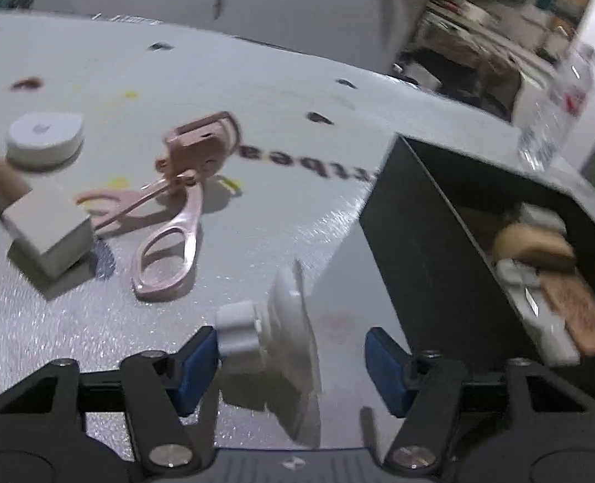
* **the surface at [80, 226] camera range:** 16.8 cm
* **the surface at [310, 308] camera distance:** 21.1 cm
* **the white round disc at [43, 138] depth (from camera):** 21.9 cm
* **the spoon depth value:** Spoon not visible
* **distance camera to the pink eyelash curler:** 21.3 cm
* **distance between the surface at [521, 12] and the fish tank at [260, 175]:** No fish tank in view
